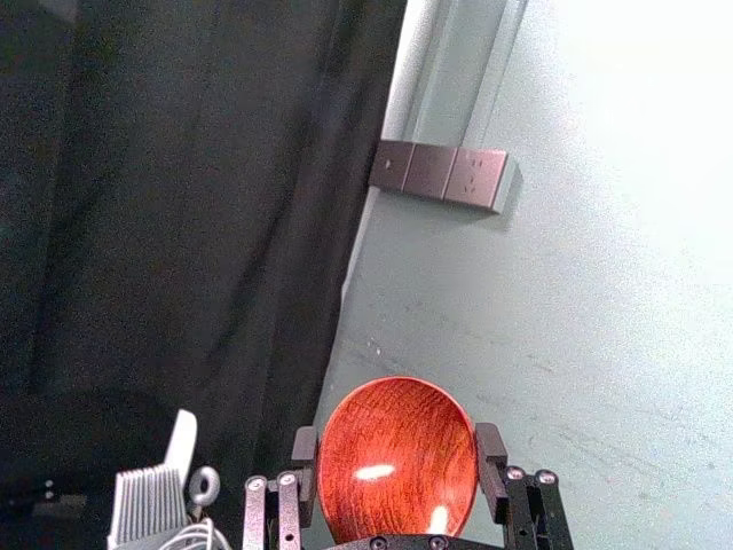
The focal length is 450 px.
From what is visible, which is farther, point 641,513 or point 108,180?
point 108,180

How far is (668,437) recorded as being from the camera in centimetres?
54.8

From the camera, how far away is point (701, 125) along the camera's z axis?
0.550 m

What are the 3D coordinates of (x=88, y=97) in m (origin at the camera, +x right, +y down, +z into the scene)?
(-0.383, -0.246, 0.618)

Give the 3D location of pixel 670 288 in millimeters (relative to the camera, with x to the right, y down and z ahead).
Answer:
(382, 15, 560)

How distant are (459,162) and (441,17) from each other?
30.8cm

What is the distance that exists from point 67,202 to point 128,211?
0.272 feet

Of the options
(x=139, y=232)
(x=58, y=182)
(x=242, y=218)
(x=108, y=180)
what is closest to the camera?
(x=58, y=182)

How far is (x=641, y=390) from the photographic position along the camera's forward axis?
0.571 meters

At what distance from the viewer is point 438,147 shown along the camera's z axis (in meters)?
0.759

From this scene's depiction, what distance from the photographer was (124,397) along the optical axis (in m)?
0.772

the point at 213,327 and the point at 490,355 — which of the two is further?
the point at 213,327

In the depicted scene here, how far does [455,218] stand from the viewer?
77.3 cm

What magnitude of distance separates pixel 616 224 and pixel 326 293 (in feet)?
1.685

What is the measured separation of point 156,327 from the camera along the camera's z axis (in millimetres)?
779

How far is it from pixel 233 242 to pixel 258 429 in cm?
39.8

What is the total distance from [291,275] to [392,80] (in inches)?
16.46

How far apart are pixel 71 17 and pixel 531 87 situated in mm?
652

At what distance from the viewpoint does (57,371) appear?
71.2 centimetres

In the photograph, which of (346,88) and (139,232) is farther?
(346,88)

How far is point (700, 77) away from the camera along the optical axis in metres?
0.554

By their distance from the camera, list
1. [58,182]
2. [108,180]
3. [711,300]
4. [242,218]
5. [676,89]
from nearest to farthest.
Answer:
[711,300]
[676,89]
[58,182]
[108,180]
[242,218]

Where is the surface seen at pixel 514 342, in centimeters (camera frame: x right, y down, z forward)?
(22.7, 10.1, 68.7)
